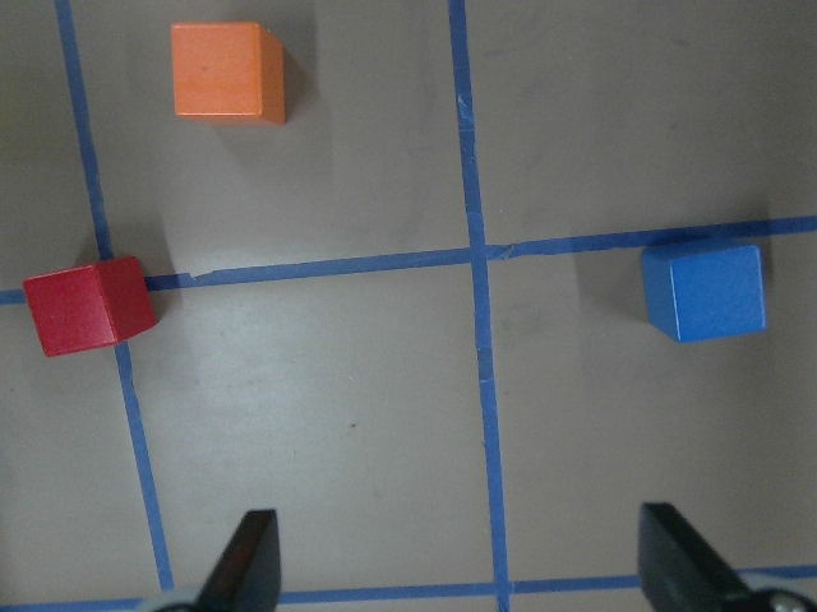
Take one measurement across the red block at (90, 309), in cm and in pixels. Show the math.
Physical size ≈ 4.8 cm
Edge pixels: (80, 266), (100, 346)
Apparent size = √((100 - 80)² + (346 - 266)²) = 82 px
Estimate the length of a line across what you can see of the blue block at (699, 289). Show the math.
Physical size ≈ 6.4 cm
Edge pixels: (646, 297), (761, 281)
Apparent size = √((761 - 646)² + (297 - 281)²) = 116 px
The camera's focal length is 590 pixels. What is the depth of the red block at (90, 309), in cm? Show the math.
Distance = focal length × physical size / apparent size = 590 × 4.8 / 82 = 34.5 cm
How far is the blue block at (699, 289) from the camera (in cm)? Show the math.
Distance = focal length × physical size / apparent size = 590 × 6.4 / 116 = 32.6 cm
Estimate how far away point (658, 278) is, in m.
0.35
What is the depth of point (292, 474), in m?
0.41
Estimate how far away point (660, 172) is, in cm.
36.4
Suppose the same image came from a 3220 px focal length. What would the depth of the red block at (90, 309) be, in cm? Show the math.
Distance = focal length × physical size / apparent size = 3220 × 4.8 / 82 = 188.5 cm
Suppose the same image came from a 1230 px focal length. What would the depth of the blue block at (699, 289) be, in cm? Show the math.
Distance = focal length × physical size / apparent size = 1230 × 6.4 / 116 = 67.9 cm
